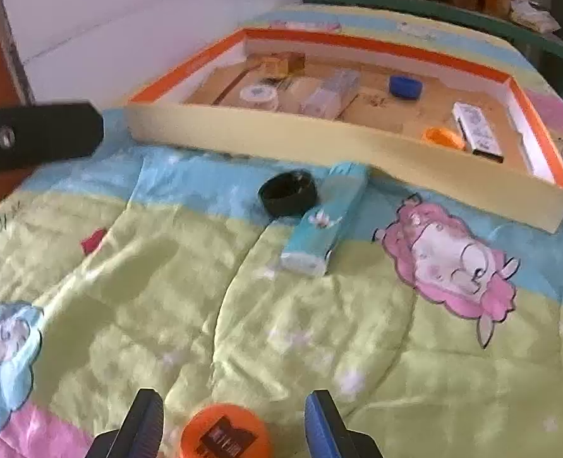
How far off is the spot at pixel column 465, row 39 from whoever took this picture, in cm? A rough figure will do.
59 cm
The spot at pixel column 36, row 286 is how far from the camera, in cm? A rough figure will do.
17 cm
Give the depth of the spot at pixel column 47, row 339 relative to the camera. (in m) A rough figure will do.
0.14 m
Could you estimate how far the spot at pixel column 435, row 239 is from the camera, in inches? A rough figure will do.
8 in
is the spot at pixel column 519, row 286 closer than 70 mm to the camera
no
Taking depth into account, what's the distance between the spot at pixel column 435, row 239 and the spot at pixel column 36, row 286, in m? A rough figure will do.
0.21 m
